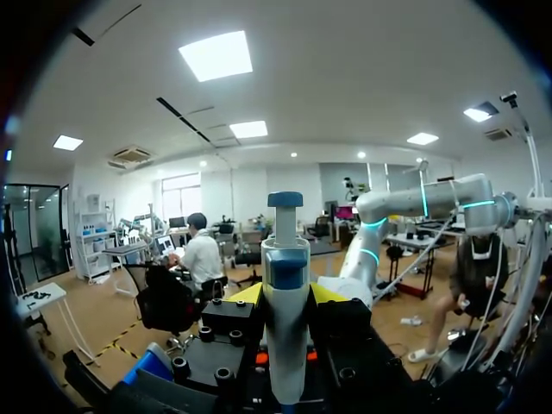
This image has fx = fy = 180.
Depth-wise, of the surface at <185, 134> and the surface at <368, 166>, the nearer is the surface at <185, 134>.
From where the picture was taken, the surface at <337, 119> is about 2.68 meters away.
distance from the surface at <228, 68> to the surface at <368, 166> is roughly 5.32 meters
